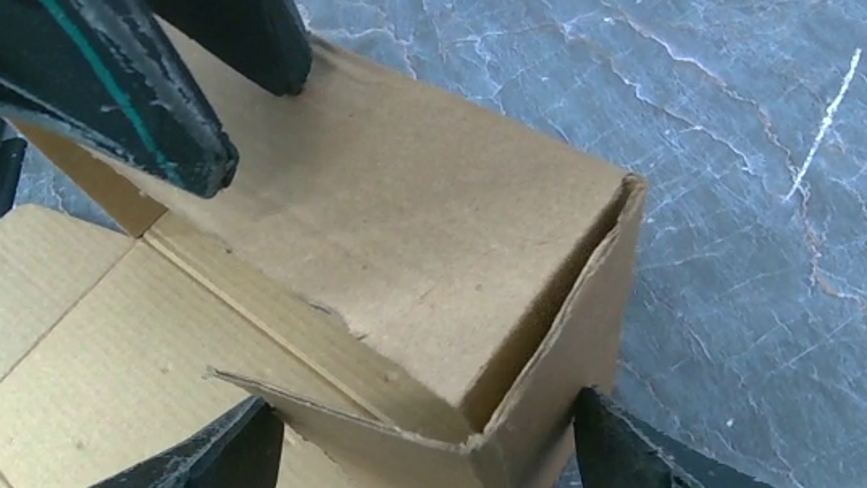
* **tool tip to the cardboard at x=423, y=256 (inches):** 2.0
